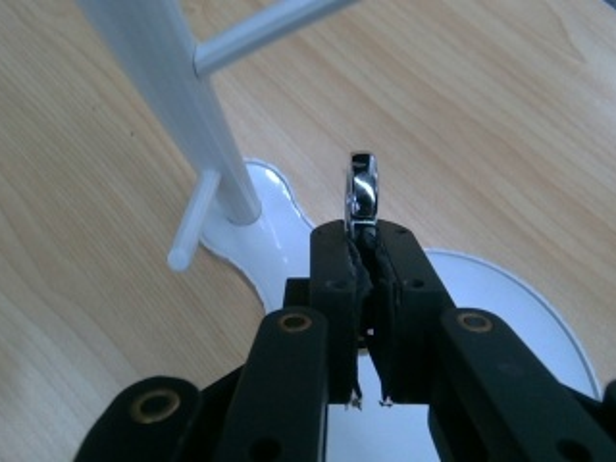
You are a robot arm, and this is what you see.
The pole at pixel (179,87) — depth? Give it in cm. 11.5
Who's farther from the camera here, the spot at (518,237) or the spot at (251,70)? spot at (251,70)
How much distance separates the camera from the spot at (457,355)? Give it in cm. 6.4
When you look at this photo, can you tell me which of the two, the spot at (135,260) or the spot at (126,54), is positioned farther away from the camera that took it? spot at (135,260)
Estimate the distance from the camera to the spot at (549,303). Give it in cm. 22.4
Between the spot at (251,70) and the pole at pixel (179,87), how far is it? Give it in cm. 16.9
